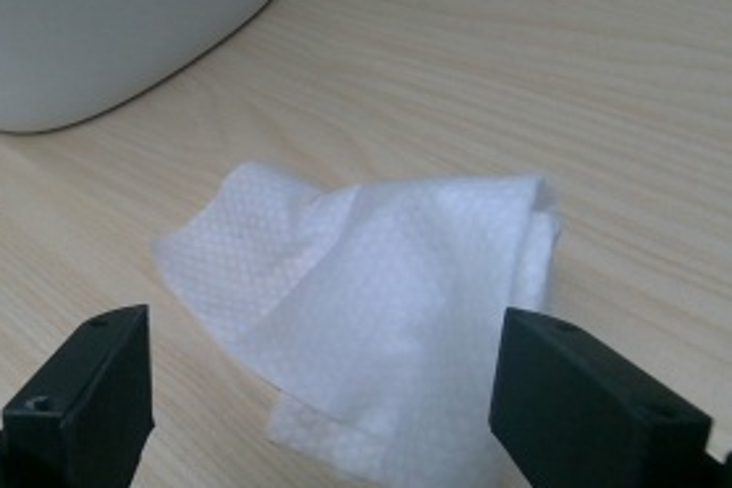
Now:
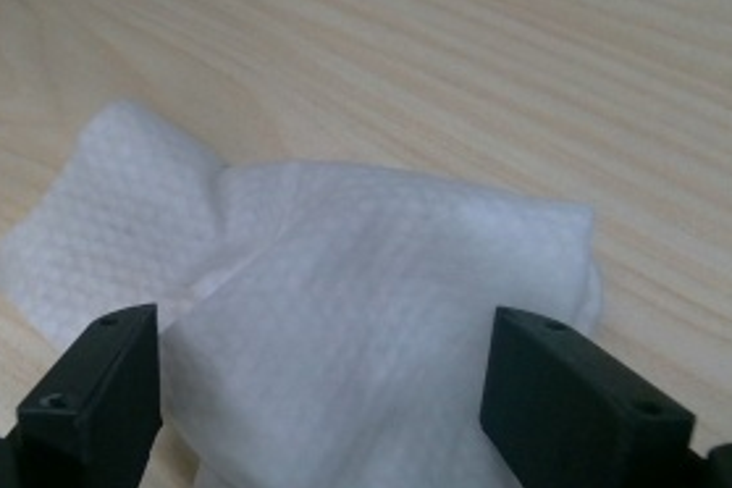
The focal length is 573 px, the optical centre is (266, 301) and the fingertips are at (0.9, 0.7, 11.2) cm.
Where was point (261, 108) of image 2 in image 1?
[355, 144]
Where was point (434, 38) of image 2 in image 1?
[473, 102]
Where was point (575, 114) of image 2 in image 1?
[572, 144]
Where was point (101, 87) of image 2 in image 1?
[253, 132]
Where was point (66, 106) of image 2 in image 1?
[230, 142]
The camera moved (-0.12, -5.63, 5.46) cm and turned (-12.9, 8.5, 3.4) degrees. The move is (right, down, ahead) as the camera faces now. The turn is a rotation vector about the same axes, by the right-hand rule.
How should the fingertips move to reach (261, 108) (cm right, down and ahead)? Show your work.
Same point in image 1: (355, 144)
Lens distortion: small
Corrected for the turn = (355, 144) rotated by (12.9, -8.5, -3.4) degrees = (259, -7)
Parallax in y = -7 - 108 = -115 px
Pixels from centre = -7 - 301 = -308 px
Depth = (focal length * move down - pixels from centre * move ahead) / parallax = (573 * (-5.63) - (-308) * 5.46) / (-115) = (-3225.99 - (-1681.68)) / (-115) = -1544.31 / (-115) = 13.4 cm
Right of the camera = (x - centre x) * depth / focal length = (261 - 266) * 13.4 / 573 = -0.1 cm
Down from the camera = (y - centre y) * depth / focal length = (108 - 301) * 13.4 / 573 = -4.5 cm
From the fingertips = (right, down, depth) - fingertips = (-0.1, -4.5, 13.4) - (0.9, 0.7, 11.2) = (-1.0, -5.2, 2.2) cm
Between the fingers? no
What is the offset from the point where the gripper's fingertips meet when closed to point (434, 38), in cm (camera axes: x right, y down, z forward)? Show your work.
Same point in image 1: (473, 102)
Lens distortion: small
Corrected for the turn = (473, 102) rotated by (12.9, -8.5, -3.4) degrees = (382, -56)
Parallax in y = -56 - 38 = -94 px
Pixels from centre = -56 - 301 = -357 px
Depth = (focal length * move down - pixels from centre * move ahead) / parallax = (573 * (-5.63) - (-357) * 5.46) / (-94) = (-3225.99 - (-1949.22)) / (-94) = -1276.77 / (-94) = 13.6 cm
Right of the camera = (x - centre x) * depth / focal length = (434 - 266) * 13.6 / 573 = 4.0 cm
Down from the camera = (y - centre y) * depth / focal length = (38 - 301) * 13.6 / 573 = -6.2 cm
From the fingertips = (right, down, depth) - fingertips = (4.0, -6.2, 13.6) - (0.9, 0.7, 11.2) = (3.1, -6.9, 2.4) cm
Between the fingers? no
